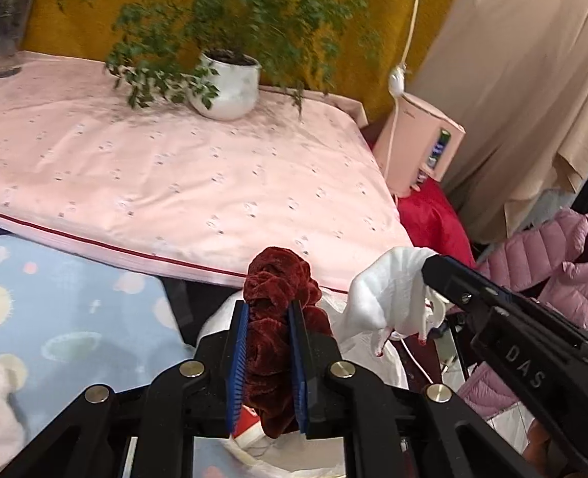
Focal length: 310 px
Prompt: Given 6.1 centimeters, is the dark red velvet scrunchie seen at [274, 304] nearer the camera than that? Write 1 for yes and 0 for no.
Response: 0

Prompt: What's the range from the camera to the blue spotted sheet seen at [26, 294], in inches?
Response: Maybe 10.6 inches.

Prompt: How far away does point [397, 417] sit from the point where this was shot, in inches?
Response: Roughly 2.7 inches from the viewpoint.

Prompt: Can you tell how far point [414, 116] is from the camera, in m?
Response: It's roughly 0.656 meters from the lens.

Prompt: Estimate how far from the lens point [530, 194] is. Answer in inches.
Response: I'd estimate 29.1 inches.

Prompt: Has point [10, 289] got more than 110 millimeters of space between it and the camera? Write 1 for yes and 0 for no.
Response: 1

